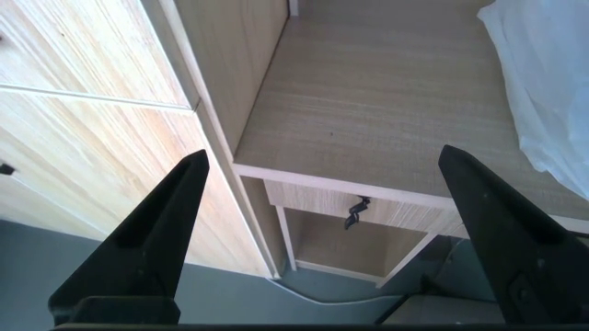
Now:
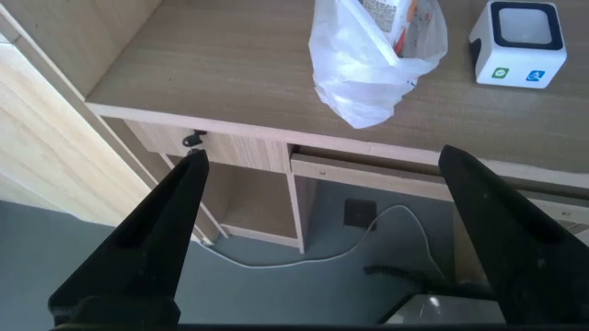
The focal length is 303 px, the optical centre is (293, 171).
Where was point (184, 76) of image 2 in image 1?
[354, 133]
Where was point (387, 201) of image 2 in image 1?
hidden
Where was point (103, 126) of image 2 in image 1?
[238, 184]
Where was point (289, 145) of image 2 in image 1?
hidden
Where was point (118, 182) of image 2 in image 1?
[216, 232]
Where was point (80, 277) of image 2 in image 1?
on the gripper
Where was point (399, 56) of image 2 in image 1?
out of view
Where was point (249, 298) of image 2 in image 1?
out of view
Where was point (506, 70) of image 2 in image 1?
out of view
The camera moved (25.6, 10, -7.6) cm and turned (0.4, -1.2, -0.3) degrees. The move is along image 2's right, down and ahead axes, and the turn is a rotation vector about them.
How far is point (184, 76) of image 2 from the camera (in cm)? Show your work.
Match in image 1: (354, 133)
Lens distortion: small
Without the rotation = (354, 133) rotated by (-0.4, 1.2, 0.3) degrees = (361, 135)
Shift in x = 361 - 184 = 177 px
Pixels from centre = 361 - 293 = 68 px
Depth = (focal length * move right - pixels from centre * move ahead) / shift = (303 * 25.6 - 68 * (-7.6)) / 177 = (7756.8 - (-516.8)) / 177 = 8273.6 / 177 = 46.7 cm
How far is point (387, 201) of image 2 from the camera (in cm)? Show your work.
Match in image 1: hidden, so can't triangulate
Depth by eye: about 111.0 cm
